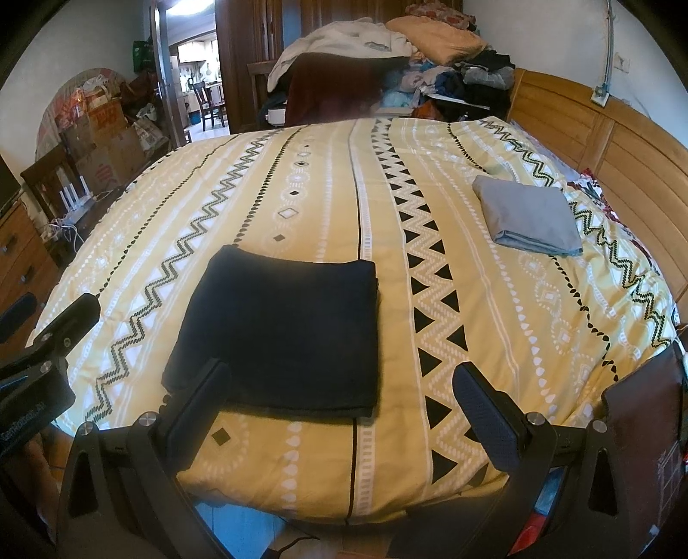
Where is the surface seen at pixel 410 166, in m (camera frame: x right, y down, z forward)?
(0.216, -0.389, 0.762)

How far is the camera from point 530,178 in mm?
621

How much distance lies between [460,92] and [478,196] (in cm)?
89.3

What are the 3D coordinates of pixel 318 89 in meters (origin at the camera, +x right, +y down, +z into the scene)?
(-0.131, -1.137, 1.196)

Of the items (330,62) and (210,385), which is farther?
(330,62)

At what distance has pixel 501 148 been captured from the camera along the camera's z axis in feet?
2.351

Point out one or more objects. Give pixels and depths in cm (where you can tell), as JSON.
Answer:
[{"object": "yellow patterned bed cover", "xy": [494, 301], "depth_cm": 40.2}, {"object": "folded grey garment", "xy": [526, 216], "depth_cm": 52.3}, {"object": "dark navy pants", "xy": [284, 336], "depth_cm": 33.0}, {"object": "wooden headboard", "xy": [610, 142]}]

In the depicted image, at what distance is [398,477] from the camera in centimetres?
23.8

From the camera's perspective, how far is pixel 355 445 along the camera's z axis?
0.265 metres

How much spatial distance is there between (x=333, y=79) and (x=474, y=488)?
1.713 metres

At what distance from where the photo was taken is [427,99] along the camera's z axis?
1184mm

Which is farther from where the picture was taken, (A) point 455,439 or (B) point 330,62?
(B) point 330,62

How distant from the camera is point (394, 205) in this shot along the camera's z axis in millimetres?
601

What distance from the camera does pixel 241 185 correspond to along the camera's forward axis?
2.219 feet

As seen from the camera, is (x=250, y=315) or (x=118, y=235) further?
(x=118, y=235)

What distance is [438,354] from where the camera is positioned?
0.344m

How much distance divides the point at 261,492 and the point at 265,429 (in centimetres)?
8.1

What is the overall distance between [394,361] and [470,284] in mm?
210
